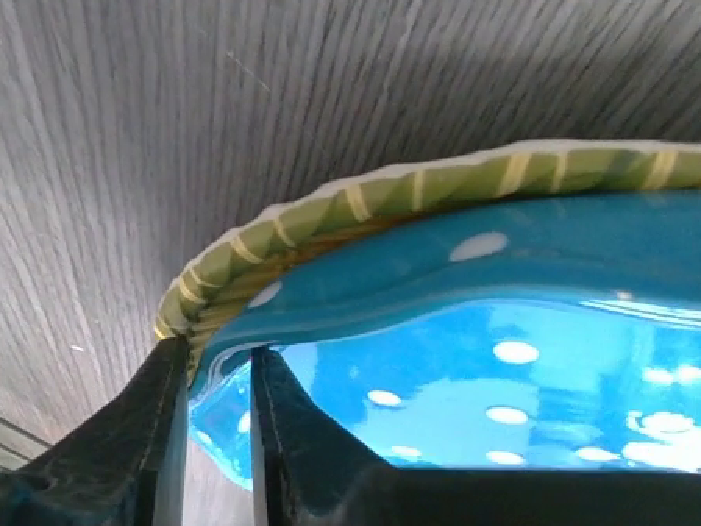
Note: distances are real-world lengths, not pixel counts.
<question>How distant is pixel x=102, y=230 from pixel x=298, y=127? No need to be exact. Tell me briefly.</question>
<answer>About 63 millimeters.</answer>
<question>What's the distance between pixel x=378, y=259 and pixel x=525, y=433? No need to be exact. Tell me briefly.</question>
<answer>114 millimeters</answer>
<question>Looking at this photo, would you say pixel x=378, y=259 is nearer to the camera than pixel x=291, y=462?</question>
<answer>no</answer>
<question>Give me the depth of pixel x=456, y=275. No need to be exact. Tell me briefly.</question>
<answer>Estimated at 115 millimeters.</answer>
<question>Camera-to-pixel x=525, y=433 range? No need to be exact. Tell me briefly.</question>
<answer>Estimated at 212 millimeters.</answer>
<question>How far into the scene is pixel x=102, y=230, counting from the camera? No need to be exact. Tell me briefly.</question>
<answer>Around 160 millimeters.</answer>
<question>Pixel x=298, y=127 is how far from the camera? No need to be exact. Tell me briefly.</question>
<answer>Its depth is about 128 millimeters.</answer>
